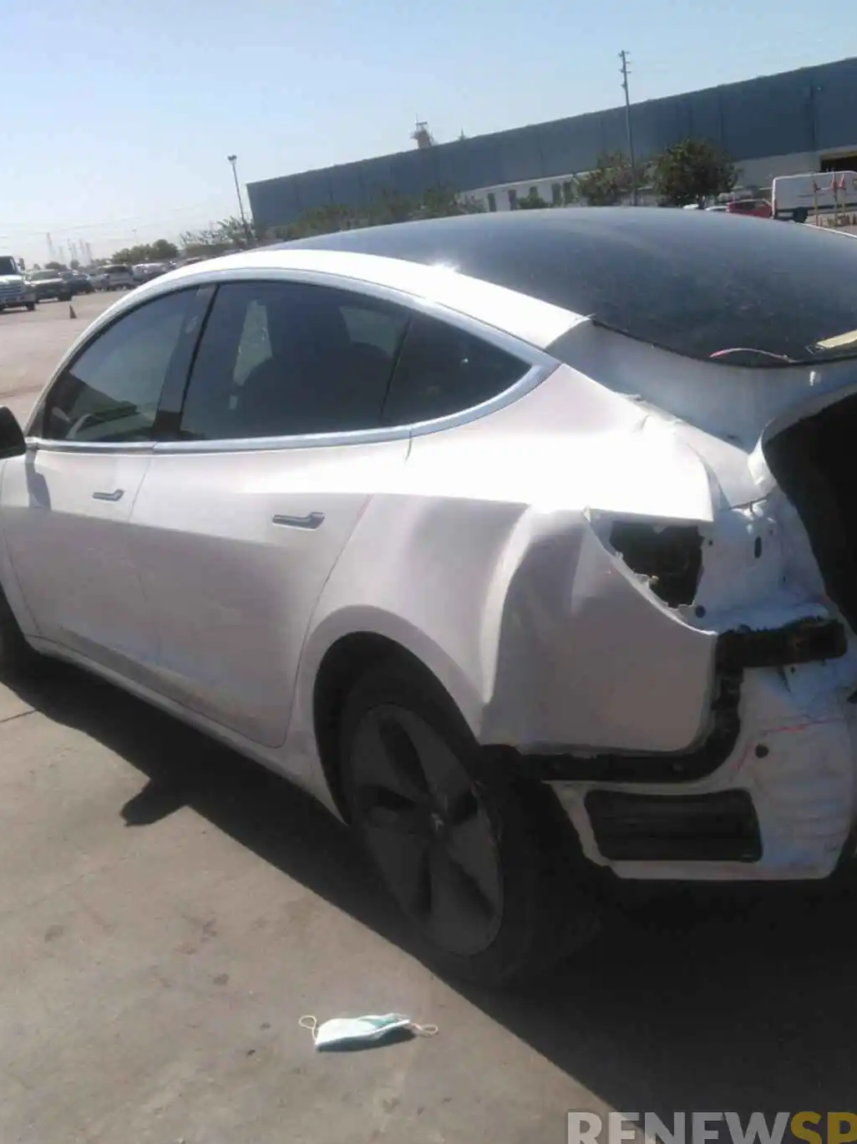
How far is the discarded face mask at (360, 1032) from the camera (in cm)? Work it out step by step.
Opposite edges: (310, 1034), (437, 1029)
Actual size ≈ 29.7 cm
Size in pixels = √((437 - 310)² + (1034 - 1029)²) = 127 px
Focal length ≈ 1320 px
Distance = focal length · actual size / size in pixels = 1320 · 29.7 / 127 = 308.7 cm
